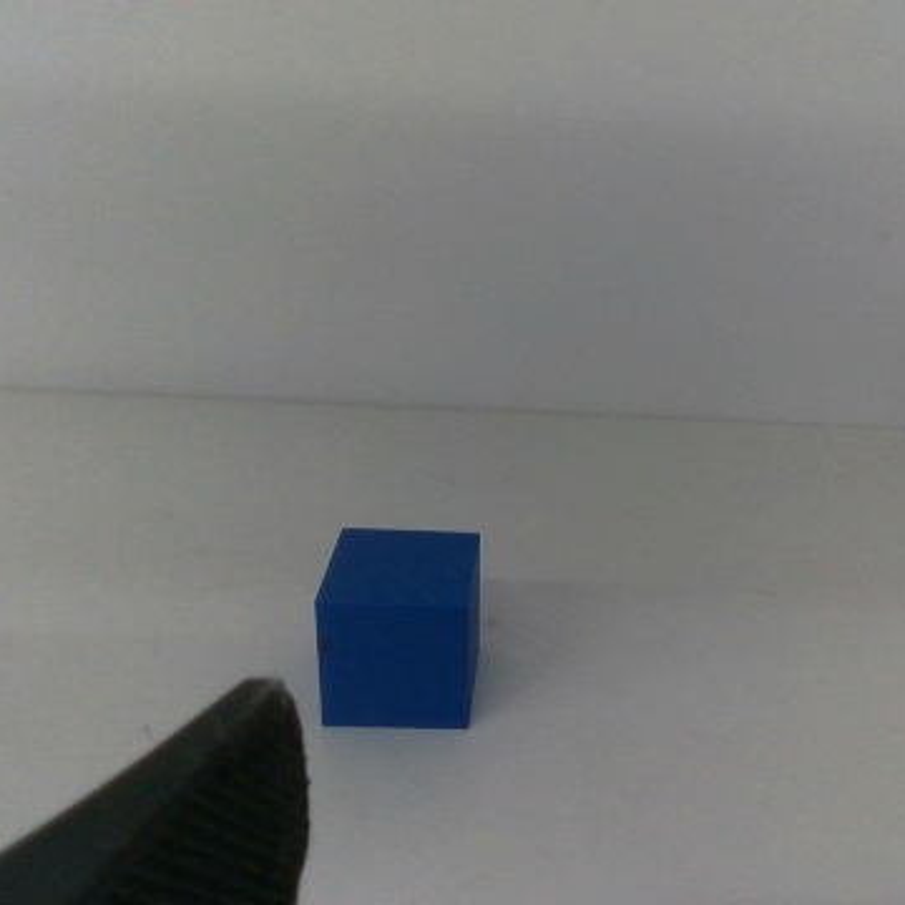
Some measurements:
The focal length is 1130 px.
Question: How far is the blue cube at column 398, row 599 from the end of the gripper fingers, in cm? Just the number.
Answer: 26.3

